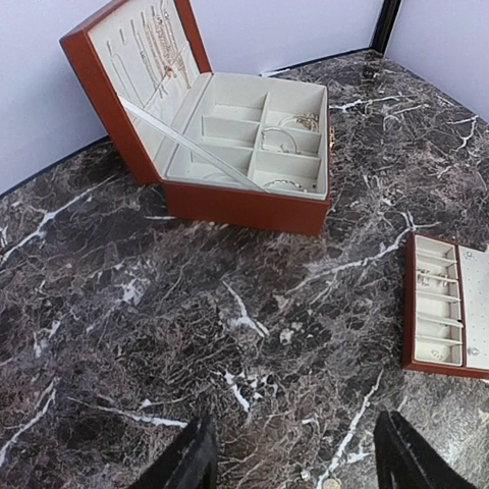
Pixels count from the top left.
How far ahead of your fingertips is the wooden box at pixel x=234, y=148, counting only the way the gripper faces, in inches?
13.8 in
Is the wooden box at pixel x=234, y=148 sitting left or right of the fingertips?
left
